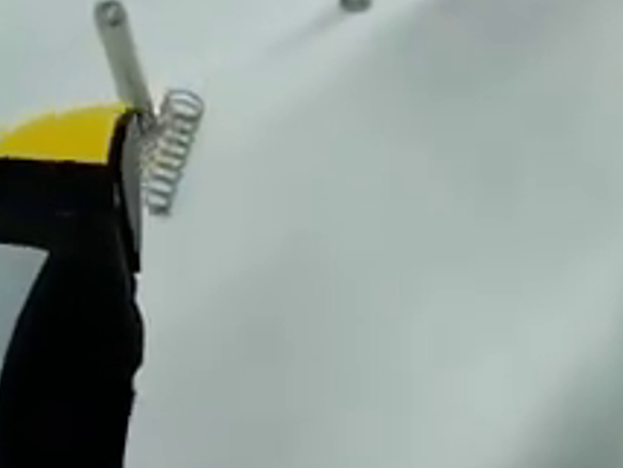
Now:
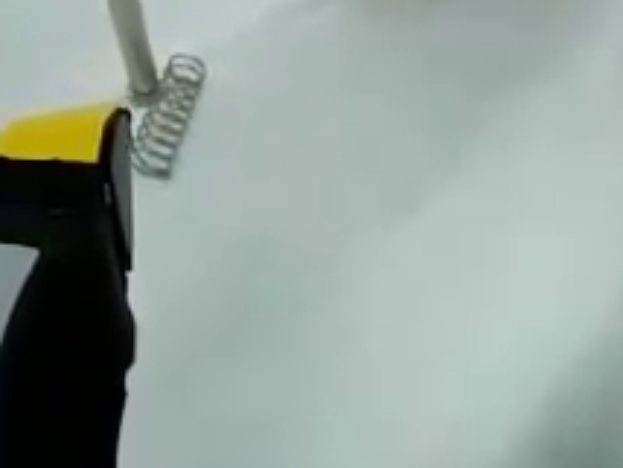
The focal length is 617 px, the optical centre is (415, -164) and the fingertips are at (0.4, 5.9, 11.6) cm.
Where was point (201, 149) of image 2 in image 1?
[199, 183]
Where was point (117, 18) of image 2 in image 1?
[112, 55]
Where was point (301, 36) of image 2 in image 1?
[297, 64]
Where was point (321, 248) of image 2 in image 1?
[323, 278]
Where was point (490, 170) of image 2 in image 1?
[489, 192]
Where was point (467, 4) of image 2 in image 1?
[463, 24]
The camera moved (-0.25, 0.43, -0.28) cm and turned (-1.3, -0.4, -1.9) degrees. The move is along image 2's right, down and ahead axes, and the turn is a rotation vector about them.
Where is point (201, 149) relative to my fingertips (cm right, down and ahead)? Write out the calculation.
Match in image 1: (199, 183)
Lens distortion: too large to triangulate
Depth by eye ≈ 18.7 cm
Right of the camera ≈ -7.5 cm
Down from the camera ≈ 11.0 cm
Offset = (right, down, depth) − fingertips = (-7.5, 11.0, 18.7) − (0.4, 5.9, 11.6) = (-7.9, 5.1, 7.1) cm
Between the fingers? no
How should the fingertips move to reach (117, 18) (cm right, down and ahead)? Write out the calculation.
Match in image 1: (112, 55)
Lens distortion: too large to triangulate
Depth by eye ≈ 18.9 cm
Right of the camera ≈ -10.3 cm
Down from the camera ≈ 6.3 cm
Offset = (right, down, depth) − fingertips = (-10.3, 6.3, 18.9) − (0.4, 5.9, 11.6) = (-10.7, 0.4, 7.3) cm
Between the fingers? no
